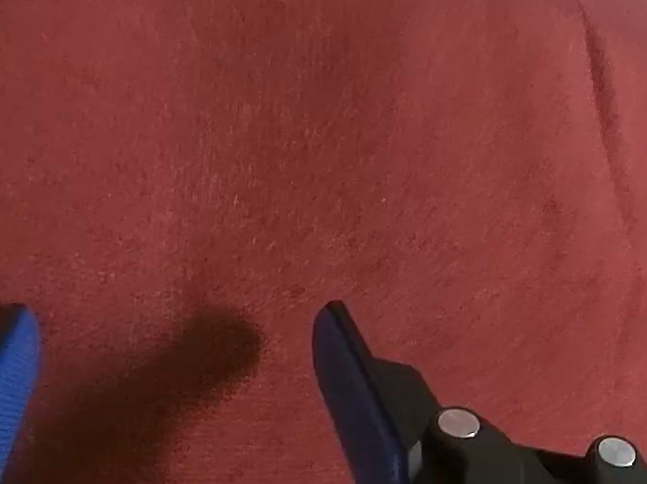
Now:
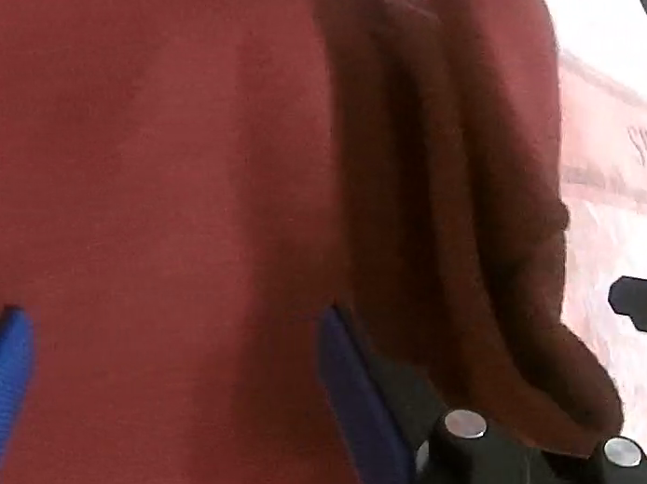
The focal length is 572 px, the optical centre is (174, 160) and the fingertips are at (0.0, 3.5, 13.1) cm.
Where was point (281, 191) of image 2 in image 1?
[508, 161]
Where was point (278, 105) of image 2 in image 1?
[502, 70]
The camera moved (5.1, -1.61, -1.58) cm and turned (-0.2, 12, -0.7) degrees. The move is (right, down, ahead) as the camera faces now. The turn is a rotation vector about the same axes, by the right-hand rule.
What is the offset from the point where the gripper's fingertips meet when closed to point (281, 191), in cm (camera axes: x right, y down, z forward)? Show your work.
Match in image 1: (508, 161)
Lens distortion: too large to triangulate
Estimated depth ≈ 21.4 cm
Right of the camera = (x − centre x) × depth ÷ focal length = (281 − 174) × 21.4 ÷ 572 = 4.0 cm
Down from the camera = (y − centre y) × depth ÷ focal length = (191 − 160) × 21.4 ÷ 572 = 1.2 cm
Offset = (right, down, depth) − fingertips = (4.0, 1.2, 21.4) − (0.0, 3.5, 13.1) = (4.0, -2.3, 8.3) cm
Would the fingertips close on that exact spot? no
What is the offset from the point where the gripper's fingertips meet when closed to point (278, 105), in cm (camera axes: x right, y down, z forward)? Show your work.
Match in image 1: (502, 70)
Lens distortion: too large to triangulate
Estimated depth ≈ 23.0 cm
Right of the camera = (x − centre x) × depth ÷ focal length = (278 − 174) × 23.0 ÷ 572 = 4.2 cm
Down from the camera = (y − centre y) × depth ÷ focal length = (105 − 160) × 23.0 ÷ 572 = -2.2 cm
Offset = (right, down, depth) − fingertips = (4.2, -2.2, 23.0) − (0.0, 3.5, 13.1) = (4.2, -5.7, 9.9) cm
Would the fingertips close on that exact spot? no
